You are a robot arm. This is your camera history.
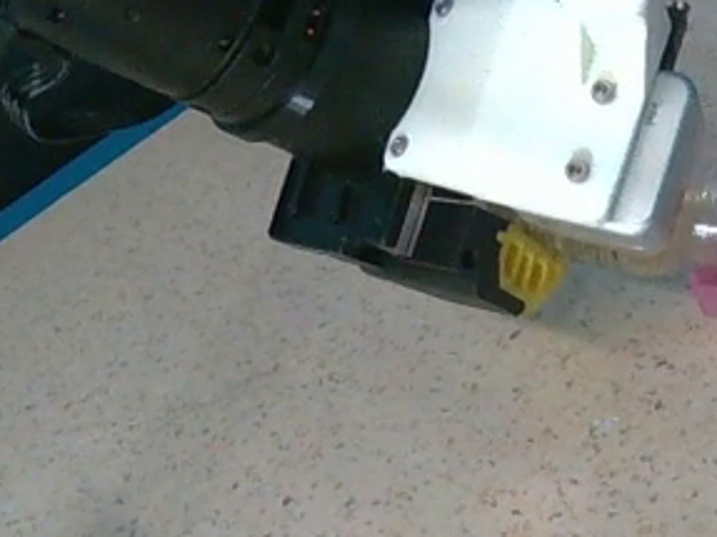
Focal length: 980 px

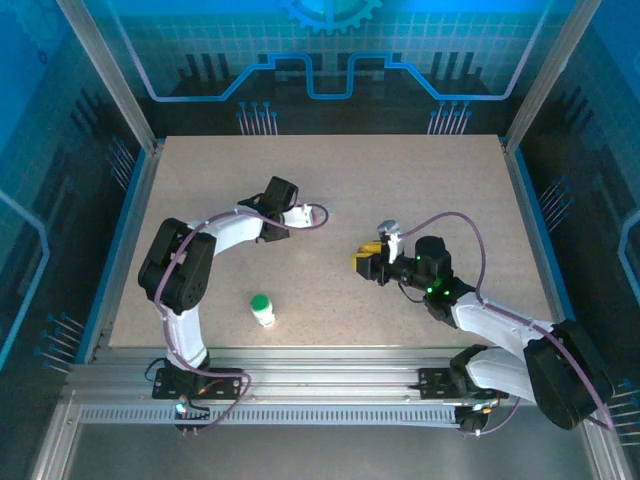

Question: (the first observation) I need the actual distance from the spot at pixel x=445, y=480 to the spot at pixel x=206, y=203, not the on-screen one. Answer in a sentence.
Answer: From the spot at pixel x=445, y=480 to the spot at pixel x=206, y=203 it is 11.5 inches.

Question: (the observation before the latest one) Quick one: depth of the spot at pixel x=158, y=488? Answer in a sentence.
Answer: The camera's distance to the spot at pixel x=158, y=488 comes out to 15.4 inches.

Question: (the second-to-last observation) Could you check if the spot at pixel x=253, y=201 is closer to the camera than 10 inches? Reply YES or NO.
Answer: NO

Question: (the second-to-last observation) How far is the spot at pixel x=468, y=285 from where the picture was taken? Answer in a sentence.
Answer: The camera is separated from the spot at pixel x=468, y=285 by 11.5 inches.

